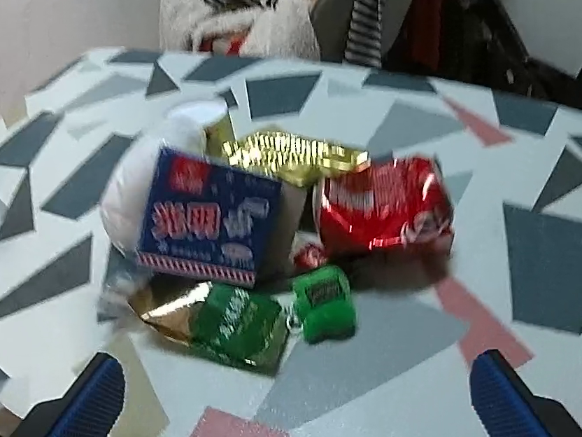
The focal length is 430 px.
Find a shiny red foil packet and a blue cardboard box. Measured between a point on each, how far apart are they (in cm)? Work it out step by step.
Shiny red foil packet: pixel (386, 206), depth ≈ 32.1 cm
Blue cardboard box: pixel (211, 227), depth ≈ 27.8 cm
Difference in the image plane ≈ 12.4 cm
Depth difference = 32.1 - 27.8 = 4.3 cm
Distance = √(difference in the image plane² + depth difference²) = √(12.4² + 4.3²) = 13.1 cm
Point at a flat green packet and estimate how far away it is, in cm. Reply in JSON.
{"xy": [239, 325], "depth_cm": 27.6}
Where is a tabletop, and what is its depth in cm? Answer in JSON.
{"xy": [368, 419], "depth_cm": 24.4}
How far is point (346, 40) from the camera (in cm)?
76.2
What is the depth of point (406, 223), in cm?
29.9
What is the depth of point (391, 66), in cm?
99.1
